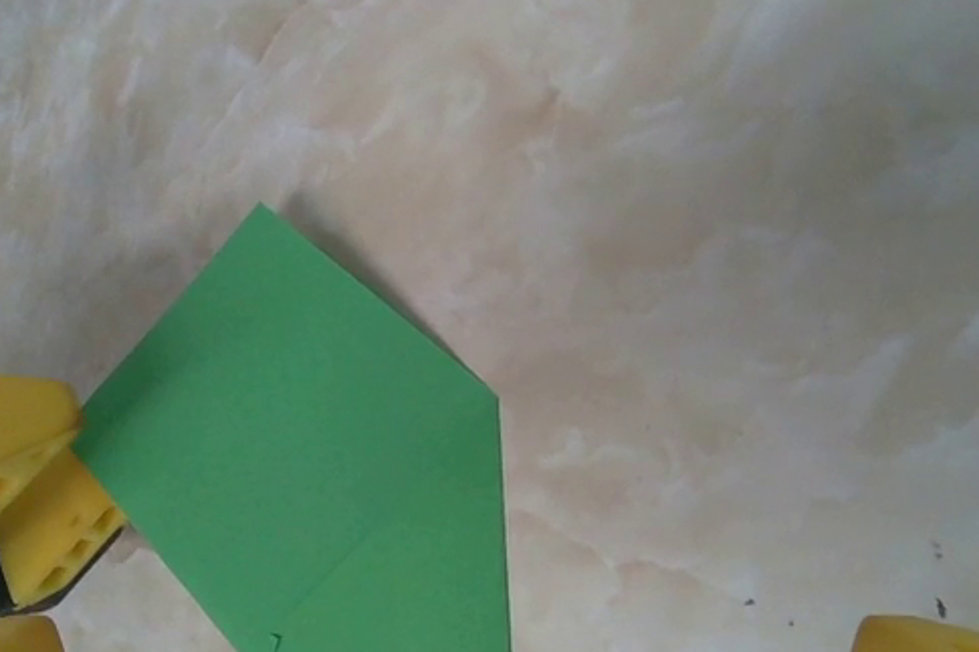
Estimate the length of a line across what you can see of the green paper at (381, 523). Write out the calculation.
Physical span ~ 9.0 cm
Edge pixels: (237, 646), (497, 426)
Span in pixels = sqrt((497 - 237)**2 + (646 - 426)**2) = 341 px
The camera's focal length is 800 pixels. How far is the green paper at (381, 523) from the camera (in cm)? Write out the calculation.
Depth = focal length * physical span / span in pixels = 800 * 9.0 / 341 = 21.1 cm
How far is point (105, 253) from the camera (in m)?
0.36
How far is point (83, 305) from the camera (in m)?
0.36
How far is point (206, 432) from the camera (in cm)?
22.9
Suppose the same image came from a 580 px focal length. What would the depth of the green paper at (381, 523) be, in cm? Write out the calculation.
Depth = focal length * physical span / span in pixels = 580 * 9.0 / 341 = 15.3 cm
